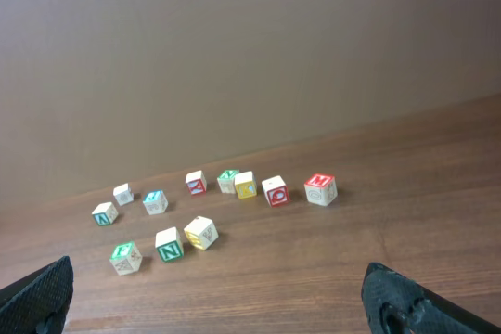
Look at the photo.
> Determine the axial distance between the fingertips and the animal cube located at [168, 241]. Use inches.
9.8 inches
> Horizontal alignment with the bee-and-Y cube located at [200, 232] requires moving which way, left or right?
Left
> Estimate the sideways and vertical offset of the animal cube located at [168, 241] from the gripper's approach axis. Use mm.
67 millimetres to the left, then 186 millimetres down
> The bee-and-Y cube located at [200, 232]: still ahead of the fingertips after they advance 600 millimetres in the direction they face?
No
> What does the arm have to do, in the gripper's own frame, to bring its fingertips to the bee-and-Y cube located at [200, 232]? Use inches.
1.0 inches to the left, then 6.8 inches down, then 10.0 inches forward
